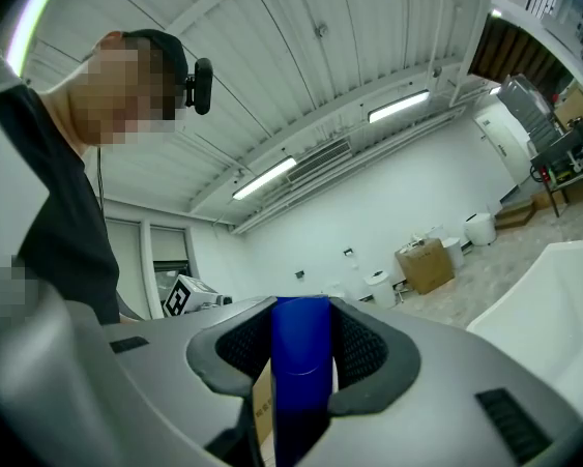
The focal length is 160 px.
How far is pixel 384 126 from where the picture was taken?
7.959ft

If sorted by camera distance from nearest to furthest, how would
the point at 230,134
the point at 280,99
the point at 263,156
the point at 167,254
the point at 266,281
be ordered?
1. the point at 280,99
2. the point at 230,134
3. the point at 263,156
4. the point at 167,254
5. the point at 266,281

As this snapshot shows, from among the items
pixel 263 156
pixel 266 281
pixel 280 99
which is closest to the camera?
pixel 280 99

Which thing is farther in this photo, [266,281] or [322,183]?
[266,281]

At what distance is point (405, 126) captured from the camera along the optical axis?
249.8cm

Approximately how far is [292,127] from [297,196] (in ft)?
4.855

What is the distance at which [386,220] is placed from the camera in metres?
2.750

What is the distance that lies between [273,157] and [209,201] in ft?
4.927

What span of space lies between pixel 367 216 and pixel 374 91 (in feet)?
7.167

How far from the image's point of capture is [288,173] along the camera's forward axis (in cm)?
272.4

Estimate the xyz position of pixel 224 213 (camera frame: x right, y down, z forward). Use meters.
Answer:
(-1.512, -0.427, 3.363)

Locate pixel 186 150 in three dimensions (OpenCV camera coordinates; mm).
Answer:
(-1365, -1038, 1666)

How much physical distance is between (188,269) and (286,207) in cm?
237.6

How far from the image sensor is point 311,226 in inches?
133.24

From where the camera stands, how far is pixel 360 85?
1.474 meters

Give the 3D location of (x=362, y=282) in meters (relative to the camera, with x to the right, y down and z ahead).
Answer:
(1.403, 0.985, 2.868)

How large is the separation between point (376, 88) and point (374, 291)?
2941 mm

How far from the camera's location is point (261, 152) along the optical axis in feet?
6.569

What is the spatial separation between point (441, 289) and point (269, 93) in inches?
130.72

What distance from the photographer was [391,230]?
2.699 metres

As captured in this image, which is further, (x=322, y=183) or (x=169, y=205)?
(x=322, y=183)

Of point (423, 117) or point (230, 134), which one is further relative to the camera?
point (423, 117)

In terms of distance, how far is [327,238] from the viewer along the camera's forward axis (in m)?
3.215
